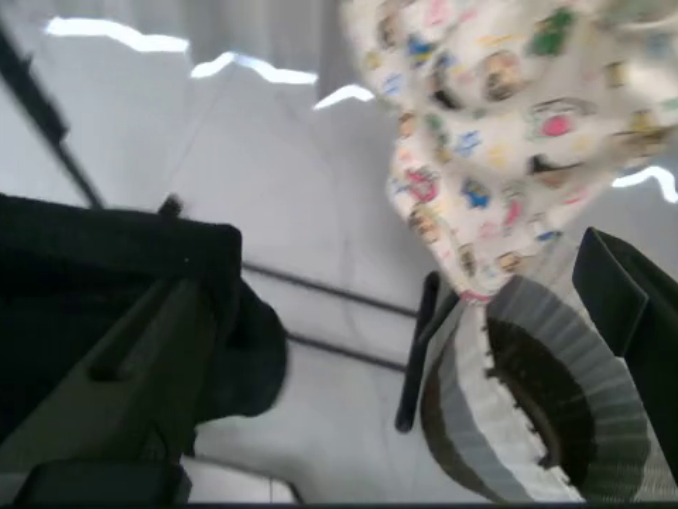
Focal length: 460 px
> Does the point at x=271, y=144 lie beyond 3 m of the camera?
No
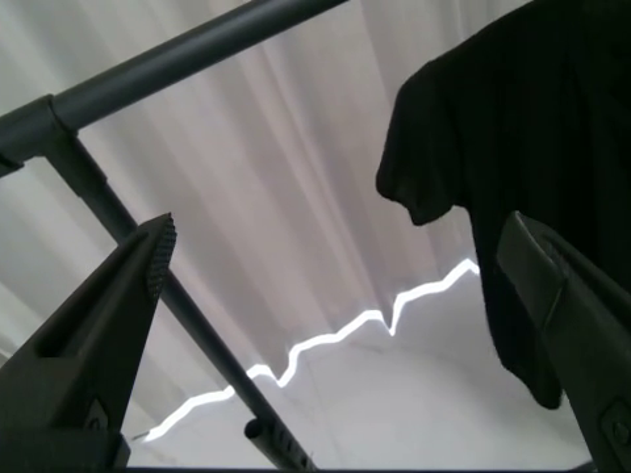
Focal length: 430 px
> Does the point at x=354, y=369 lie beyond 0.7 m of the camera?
Yes
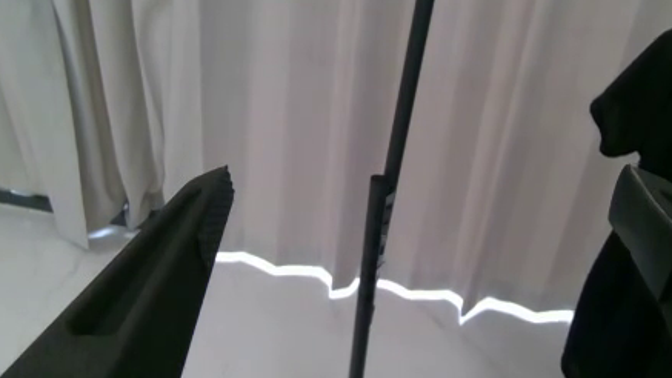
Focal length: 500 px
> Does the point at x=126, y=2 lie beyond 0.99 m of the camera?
Yes
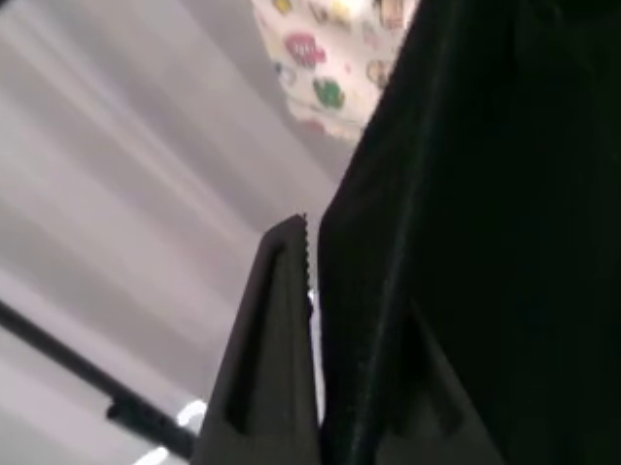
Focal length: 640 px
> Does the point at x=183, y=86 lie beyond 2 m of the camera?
No
